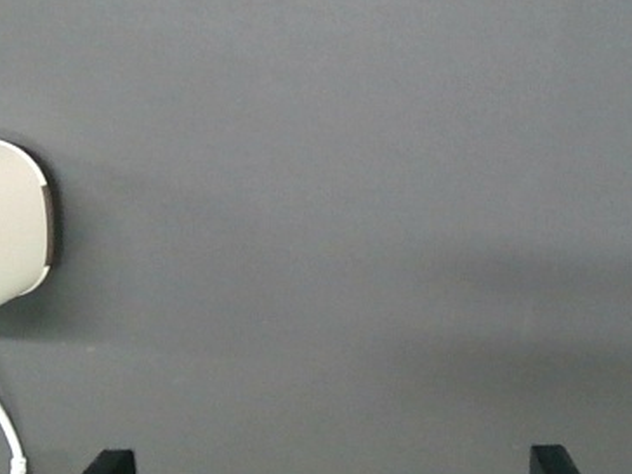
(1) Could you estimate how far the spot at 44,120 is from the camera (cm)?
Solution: 57.4
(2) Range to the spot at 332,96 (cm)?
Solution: 52.7
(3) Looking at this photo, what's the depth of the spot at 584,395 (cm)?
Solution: 54.9
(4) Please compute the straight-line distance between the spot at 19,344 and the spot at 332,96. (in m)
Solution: 0.364
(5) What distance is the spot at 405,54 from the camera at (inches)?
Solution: 20.0
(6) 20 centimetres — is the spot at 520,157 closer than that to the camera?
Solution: no
